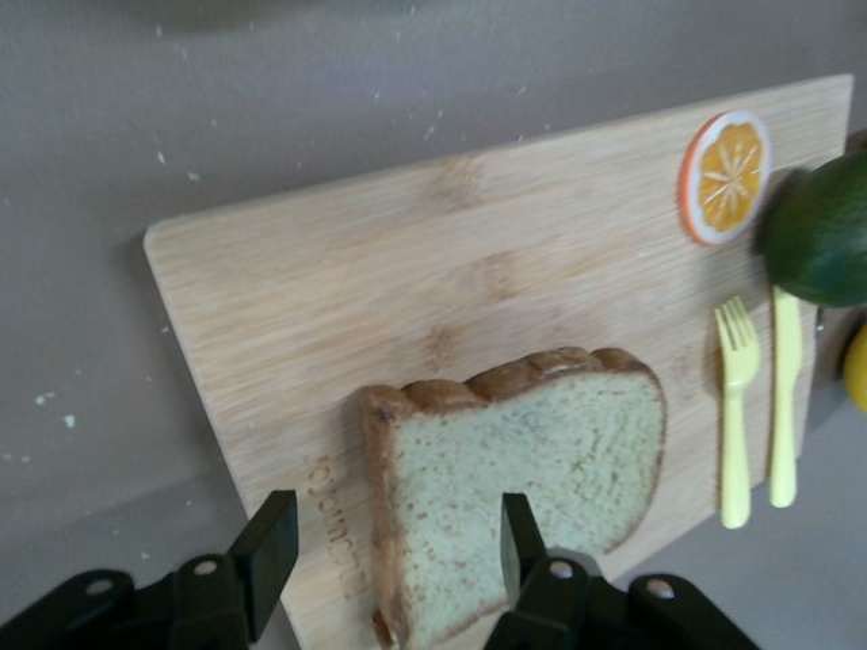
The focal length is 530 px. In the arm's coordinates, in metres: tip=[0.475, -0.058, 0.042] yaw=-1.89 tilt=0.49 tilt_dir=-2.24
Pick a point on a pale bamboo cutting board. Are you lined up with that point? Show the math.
Pale bamboo cutting board: at (447, 299)
Going straight down, the gripper lands at: (380, 487)
Offset right in the image ≈ 0.034 m
Offset up in the image ≈ 0.060 m
Image right, in the arm's axes = (cos(yaw), sin(yaw)) = (cos(-1.89), sin(-1.89)) = (-0.314, -0.949)
Image up, in the arm's axes = (-sin(yaw), cos(yaw)) = (0.949, -0.314)
Move = offset right × image right + offset up × image up = 0.034 × (-0.314, -0.949) + 0.060 × (0.949, -0.314) = (0.046, -0.051) m
Target = tip + move = (0.475, -0.058) + (0.046, -0.051) = (0.521, -0.109) m
Distance to move = √(0.046² + (-0.051)²) = 0.069 m
Lined up (within 0.02 m)? 0.069 ≥ 0.02, so no
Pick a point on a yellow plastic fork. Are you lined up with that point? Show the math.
Yellow plastic fork: at (732, 408)
Going straight down, the gripper lands at: (380, 487)
Offset right in the image ≈ 0.209 m
Offset up in the image ≈ -0.020 m (measured in the arm's xy plane; from this camera angle, the point appears above the landing spot)
Image right, in the arm's axes = (cos(yaw), sin(yaw)) = (cos(-1.89), sin(-1.89)) = (-0.314, -0.949)
Image up, in the arm's axes = (-sin(yaw), cos(yaw)) = (0.949, -0.314)
Move = offset right × image right + offset up × image up = 0.209 × (-0.314, -0.949) + (-0.020) × (0.949, -0.314) = (-0.085, -0.192) m
Target = tip + move = (0.475, -0.058) + (-0.085, -0.192) = (0.390, -0.250) m
Distance to move = √((-0.085)² + (-0.192)²) = 0.210 m
Lined up (within 0.02 m)? 0.210 ≥ 0.02, so no
